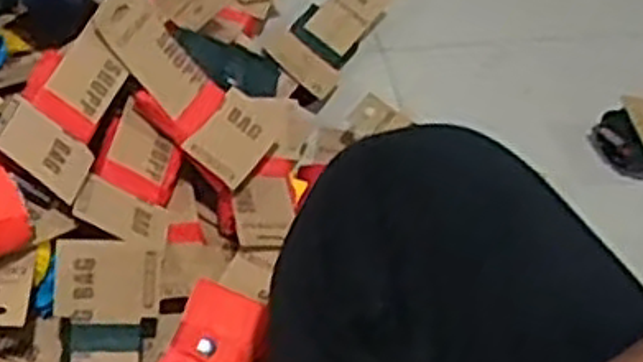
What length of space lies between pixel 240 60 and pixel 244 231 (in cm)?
17.8

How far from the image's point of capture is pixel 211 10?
87.7 cm

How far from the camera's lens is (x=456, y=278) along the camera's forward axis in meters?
0.462

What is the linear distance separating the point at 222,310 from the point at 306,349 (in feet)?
0.578

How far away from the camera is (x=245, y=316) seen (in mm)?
633

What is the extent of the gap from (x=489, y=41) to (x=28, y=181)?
500 mm

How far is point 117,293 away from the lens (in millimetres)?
618

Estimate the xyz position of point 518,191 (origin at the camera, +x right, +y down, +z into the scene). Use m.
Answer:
(0.094, 0.006, 0.496)

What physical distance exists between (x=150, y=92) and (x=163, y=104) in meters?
0.013

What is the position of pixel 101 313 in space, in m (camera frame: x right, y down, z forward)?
(-0.143, 0.086, 0.619)

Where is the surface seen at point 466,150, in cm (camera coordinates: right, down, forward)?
(7.0, -1.5, 50.7)

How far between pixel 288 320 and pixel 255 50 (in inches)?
17.51

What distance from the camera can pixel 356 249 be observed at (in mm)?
457

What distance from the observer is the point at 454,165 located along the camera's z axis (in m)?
0.491

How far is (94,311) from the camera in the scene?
0.618 meters

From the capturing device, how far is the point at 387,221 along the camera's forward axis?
46.2cm

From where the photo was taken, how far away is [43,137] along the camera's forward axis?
628mm
